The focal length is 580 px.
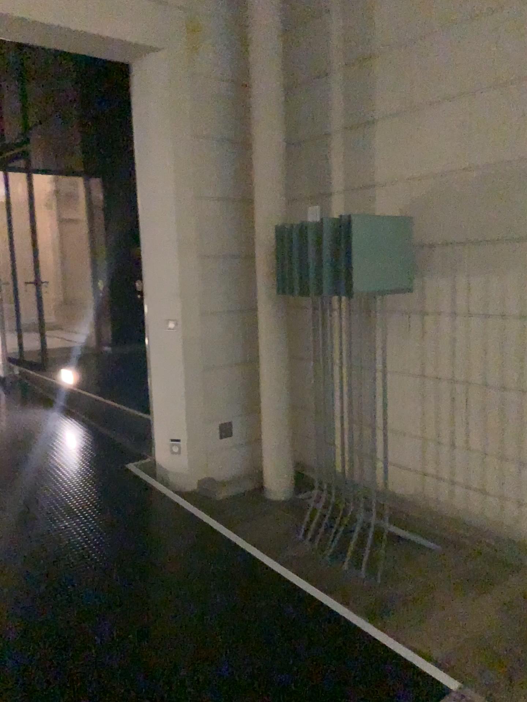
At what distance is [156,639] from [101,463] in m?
2.03

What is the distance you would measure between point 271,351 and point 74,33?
224 centimetres

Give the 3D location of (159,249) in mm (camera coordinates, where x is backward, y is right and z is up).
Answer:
(-3988, -705, 641)

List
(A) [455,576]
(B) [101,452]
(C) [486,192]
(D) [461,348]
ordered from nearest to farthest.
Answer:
(A) [455,576]
(C) [486,192]
(D) [461,348]
(B) [101,452]

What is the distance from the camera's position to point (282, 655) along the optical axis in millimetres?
2285

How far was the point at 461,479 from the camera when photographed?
3486 millimetres

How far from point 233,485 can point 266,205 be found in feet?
6.63

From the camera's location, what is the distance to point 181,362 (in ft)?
13.4

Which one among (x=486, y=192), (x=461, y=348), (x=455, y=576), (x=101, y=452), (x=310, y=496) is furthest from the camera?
(x=101, y=452)

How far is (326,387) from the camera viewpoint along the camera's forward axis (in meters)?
3.51

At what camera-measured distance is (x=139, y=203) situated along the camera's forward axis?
12.8ft

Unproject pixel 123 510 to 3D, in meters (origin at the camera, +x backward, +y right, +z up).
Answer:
(-3.50, -0.83, -1.00)

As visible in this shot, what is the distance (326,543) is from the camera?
128 inches

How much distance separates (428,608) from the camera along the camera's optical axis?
2627 millimetres

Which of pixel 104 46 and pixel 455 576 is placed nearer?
pixel 455 576

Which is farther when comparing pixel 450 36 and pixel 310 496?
pixel 310 496

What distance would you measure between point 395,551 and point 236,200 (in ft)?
8.57

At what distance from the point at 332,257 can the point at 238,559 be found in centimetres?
163

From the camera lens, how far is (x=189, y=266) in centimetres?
405

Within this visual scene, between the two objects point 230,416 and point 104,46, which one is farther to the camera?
point 230,416

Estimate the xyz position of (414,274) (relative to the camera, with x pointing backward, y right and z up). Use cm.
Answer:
(-352, 92, 42)

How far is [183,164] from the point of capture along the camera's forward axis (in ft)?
13.1

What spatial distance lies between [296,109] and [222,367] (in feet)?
6.35
